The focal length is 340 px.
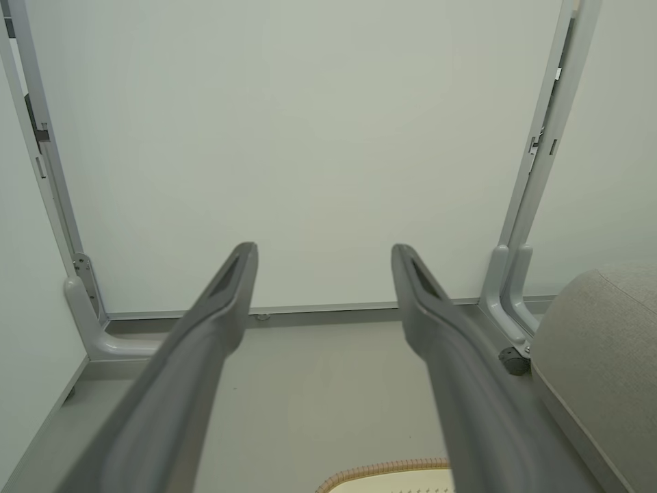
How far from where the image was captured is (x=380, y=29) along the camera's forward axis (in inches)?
22.93

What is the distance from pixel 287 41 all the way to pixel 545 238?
0.76 meters

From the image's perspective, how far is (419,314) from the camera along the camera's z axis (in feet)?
0.27

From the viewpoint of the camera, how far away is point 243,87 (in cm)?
58.7

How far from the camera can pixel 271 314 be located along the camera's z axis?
0.90 m

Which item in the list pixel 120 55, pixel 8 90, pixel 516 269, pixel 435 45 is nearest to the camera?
pixel 8 90

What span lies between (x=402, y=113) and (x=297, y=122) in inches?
8.18

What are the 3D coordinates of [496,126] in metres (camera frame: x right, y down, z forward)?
(0.351, -0.251, 0.700)

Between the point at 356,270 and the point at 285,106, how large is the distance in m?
0.40

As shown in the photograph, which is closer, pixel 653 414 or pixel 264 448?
pixel 653 414

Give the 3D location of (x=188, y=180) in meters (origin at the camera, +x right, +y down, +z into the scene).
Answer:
(-0.274, -0.130, 0.644)

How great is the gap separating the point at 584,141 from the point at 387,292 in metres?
0.56

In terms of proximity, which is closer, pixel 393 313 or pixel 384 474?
pixel 384 474

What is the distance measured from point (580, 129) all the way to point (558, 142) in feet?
0.19

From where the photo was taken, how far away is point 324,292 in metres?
0.82

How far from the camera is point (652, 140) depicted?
0.77 m

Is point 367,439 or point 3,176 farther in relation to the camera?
point 367,439

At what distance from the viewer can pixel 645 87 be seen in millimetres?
708

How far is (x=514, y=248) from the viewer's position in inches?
33.41

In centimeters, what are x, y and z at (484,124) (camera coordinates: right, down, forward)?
(32.4, -25.2, 69.5)

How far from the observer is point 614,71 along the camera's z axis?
2.244ft

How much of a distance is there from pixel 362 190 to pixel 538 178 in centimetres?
41.4

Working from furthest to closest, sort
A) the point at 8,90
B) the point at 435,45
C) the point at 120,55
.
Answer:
the point at 435,45
the point at 120,55
the point at 8,90
